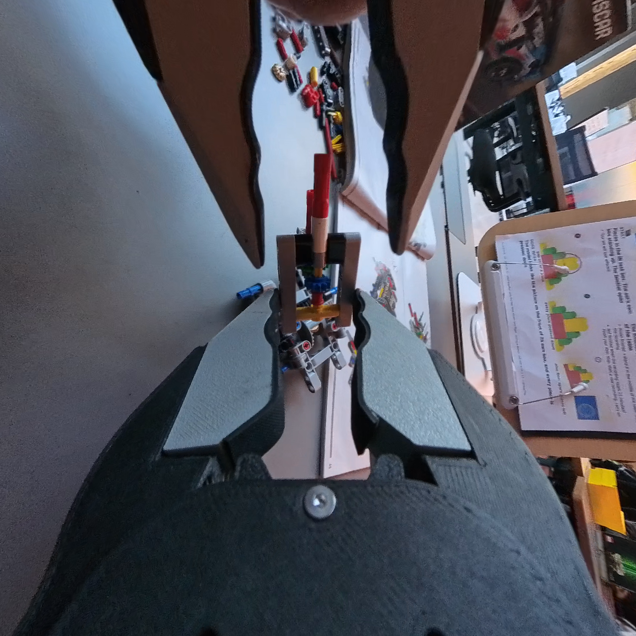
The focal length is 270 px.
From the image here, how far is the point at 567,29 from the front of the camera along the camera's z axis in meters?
0.443

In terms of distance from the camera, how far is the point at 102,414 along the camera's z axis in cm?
12.5

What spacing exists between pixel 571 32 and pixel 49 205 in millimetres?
759

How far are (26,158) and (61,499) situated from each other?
0.149 m

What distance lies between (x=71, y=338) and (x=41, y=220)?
55 mm

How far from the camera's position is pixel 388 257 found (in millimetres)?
319

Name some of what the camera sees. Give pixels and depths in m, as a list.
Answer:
- grey table [103, 206]: 0.137 m

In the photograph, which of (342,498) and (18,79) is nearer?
(342,498)

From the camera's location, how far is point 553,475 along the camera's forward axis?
148.8cm

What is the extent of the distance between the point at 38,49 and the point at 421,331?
0.381 meters

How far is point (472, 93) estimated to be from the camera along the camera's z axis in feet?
1.784

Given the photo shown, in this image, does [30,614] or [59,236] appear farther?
[59,236]

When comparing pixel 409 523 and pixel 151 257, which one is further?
pixel 151 257

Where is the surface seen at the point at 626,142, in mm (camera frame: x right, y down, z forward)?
(3189, -1816, 2758)

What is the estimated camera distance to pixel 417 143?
0.086 m

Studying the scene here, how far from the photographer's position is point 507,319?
0.386 metres

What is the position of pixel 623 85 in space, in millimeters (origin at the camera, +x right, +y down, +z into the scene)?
(5182, -3935, 4525)

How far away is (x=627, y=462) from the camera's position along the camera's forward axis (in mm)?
1568
